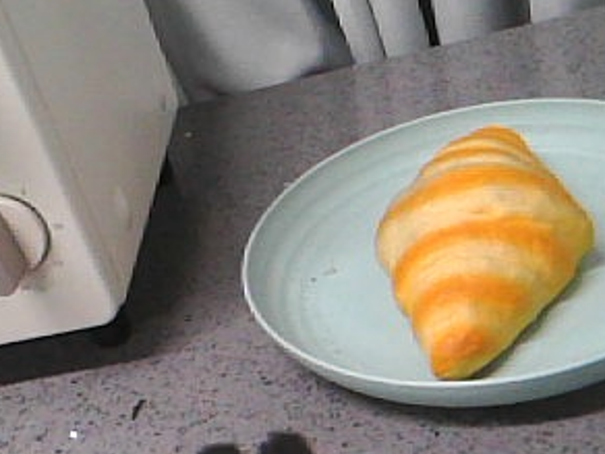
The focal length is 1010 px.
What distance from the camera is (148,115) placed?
1.687 feet

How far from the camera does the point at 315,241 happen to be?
46.4cm

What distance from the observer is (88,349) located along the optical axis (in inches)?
17.71

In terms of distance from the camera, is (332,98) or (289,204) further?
(332,98)

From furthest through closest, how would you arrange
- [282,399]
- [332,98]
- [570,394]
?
[332,98] > [282,399] > [570,394]

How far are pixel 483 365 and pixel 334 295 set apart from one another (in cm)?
8.7

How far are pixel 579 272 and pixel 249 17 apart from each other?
332 millimetres

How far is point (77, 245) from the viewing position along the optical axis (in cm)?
39.9

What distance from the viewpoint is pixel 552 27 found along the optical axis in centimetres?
61.4

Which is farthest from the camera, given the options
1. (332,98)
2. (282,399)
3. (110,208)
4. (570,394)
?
(332,98)

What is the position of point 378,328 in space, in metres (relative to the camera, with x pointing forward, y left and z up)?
(0.404, -0.030, -0.040)

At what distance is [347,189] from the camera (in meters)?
0.49

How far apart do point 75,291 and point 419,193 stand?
0.473ft

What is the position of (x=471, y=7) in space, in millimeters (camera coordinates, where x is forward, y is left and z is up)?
(630, -103, 135)

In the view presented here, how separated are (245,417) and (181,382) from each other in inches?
1.60

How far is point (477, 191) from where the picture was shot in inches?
15.21

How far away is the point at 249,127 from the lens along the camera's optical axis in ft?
1.99

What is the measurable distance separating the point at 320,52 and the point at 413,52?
2.51 inches

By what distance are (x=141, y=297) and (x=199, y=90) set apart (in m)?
0.24

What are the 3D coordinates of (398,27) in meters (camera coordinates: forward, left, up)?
(0.634, -0.059, 0.123)

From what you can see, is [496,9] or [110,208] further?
[496,9]

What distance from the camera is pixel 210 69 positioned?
67.7 cm

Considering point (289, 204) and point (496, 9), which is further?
point (496, 9)
